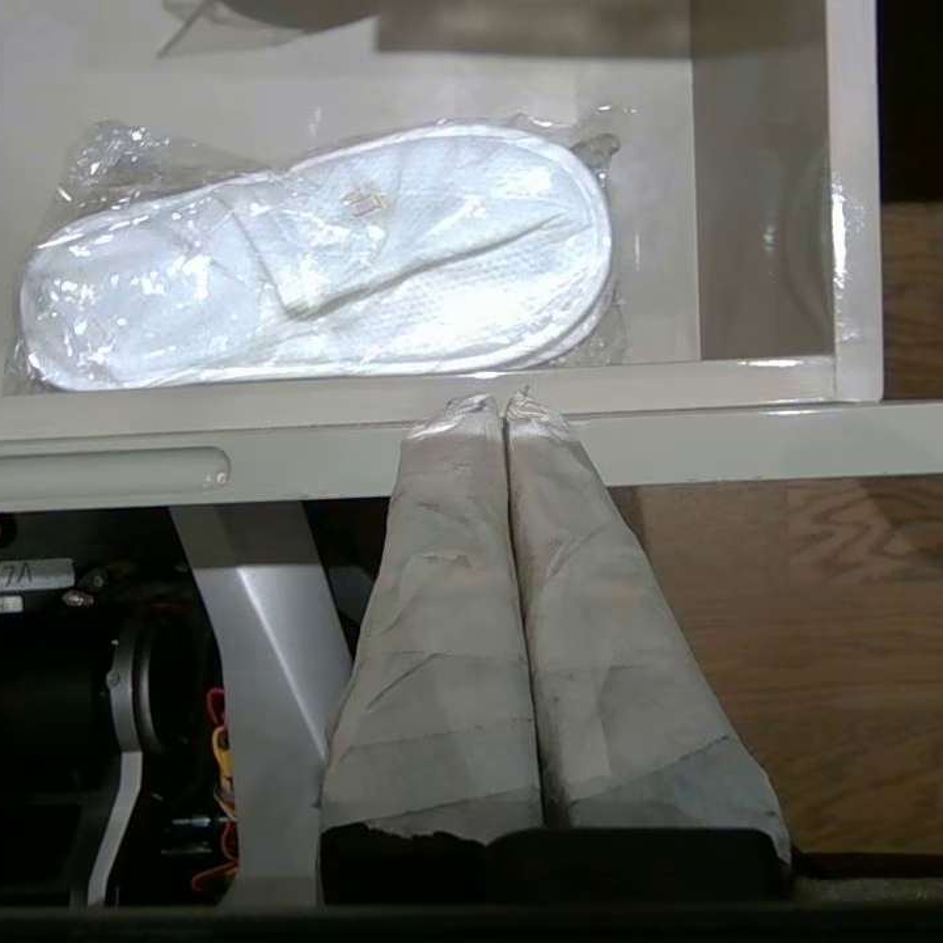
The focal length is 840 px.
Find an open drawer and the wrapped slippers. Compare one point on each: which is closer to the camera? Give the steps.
Open drawer: at (371, 451), depth ≈ 21.0 cm
Wrapped slippers: at (318, 259), depth ≈ 36.5 cm
Compare the depths: 21.0 < 36.5
Answer: open drawer
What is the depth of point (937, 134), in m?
0.771
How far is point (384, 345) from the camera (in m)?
0.372
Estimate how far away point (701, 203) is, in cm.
38.8
